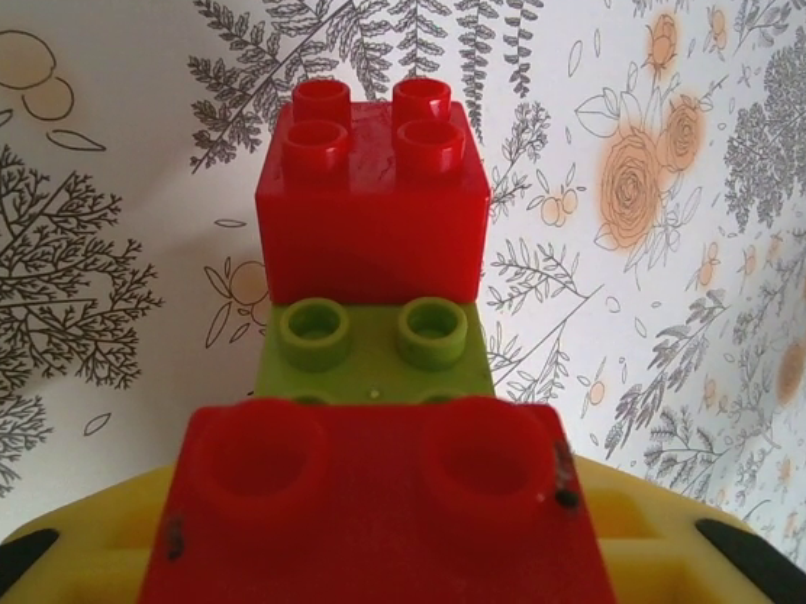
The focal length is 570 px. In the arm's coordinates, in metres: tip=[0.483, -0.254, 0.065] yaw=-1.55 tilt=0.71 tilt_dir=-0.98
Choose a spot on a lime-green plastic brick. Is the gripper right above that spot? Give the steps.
Lime-green plastic brick: pixel (418, 351)
Going straight down, the gripper lands at: (261, 393)
Gap right in the image ≈ -0.005 m (measured in the arm's xy plane; from this camera angle, the point appears right of the landing spot)
Gap up in the image ≈ 0.023 m
Image right, in the arm's axes = (cos(yaw), sin(yaw)) = (cos(-1.55), sin(-1.55)) = (0.021, -1.000)
Image up, in the arm's axes = (-sin(yaw), cos(yaw)) = (1.000, 0.021)
Move = gap right * image right + gap up * image up = -0.005 * (0.021, -1.000) + 0.023 * (1.000, 0.021) = (0.023, 0.005) m
Target = tip + move = (0.483, -0.254) + (0.023, 0.005) = (0.506, -0.249) m
Length of the move = sqrt(0.023^2 + 0.005^2) = 0.024 m
Lined up (within 0.02 m)? 0.024 >= 0.02, so no
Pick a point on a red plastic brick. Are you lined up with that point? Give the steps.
Red plastic brick: pixel (373, 197)
Going straight down, the gripper lands at: (261, 393)
Gap right in the image ≈ -0.008 m (measured in the arm's xy plane; from this camera angle, the point appears right of the landing spot)
Gap up in the image ≈ 0.043 m
Image right, in the arm's axes = (cos(yaw), sin(yaw)) = (cos(-1.55), sin(-1.55)) = (0.021, -1.000)
Image up, in the arm's axes = (-sin(yaw), cos(yaw)) = (1.000, 0.021)
Move = gap right * image right + gap up * image up = -0.008 * (0.021, -1.000) + 0.043 * (1.000, 0.021) = (0.043, 0.009) m
Target = tip + move = (0.483, -0.254) + (0.043, 0.009) = (0.526, -0.245) m
Length of the move = sqrt(0.043^2 + 0.009^2) = 0.044 m
Lined up (within 0.02 m)? 0.044 >= 0.02, so no
